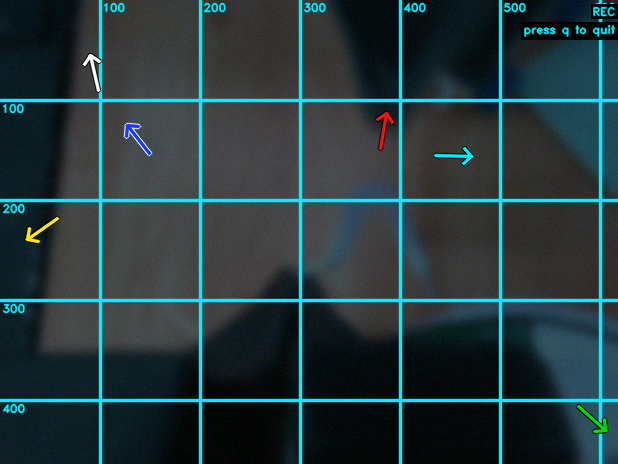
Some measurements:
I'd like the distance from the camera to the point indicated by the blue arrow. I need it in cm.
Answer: Approximately 29.7 centimetres.
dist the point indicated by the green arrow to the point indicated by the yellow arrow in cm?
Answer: Looks like 37.3 centimetres.
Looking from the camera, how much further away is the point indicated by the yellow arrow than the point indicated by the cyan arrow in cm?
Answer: Around 6.5 centimetres, I think.
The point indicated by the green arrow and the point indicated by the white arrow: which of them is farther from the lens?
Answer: The point indicated by the white arrow is the farther one.
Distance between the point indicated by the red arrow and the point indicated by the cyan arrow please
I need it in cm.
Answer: Looks like 14.0 centimetres.
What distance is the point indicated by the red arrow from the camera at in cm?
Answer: Somewhere near 12.4 centimetres.
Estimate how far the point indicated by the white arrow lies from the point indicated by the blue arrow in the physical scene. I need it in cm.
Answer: Best guess: 6.7 centimetres.
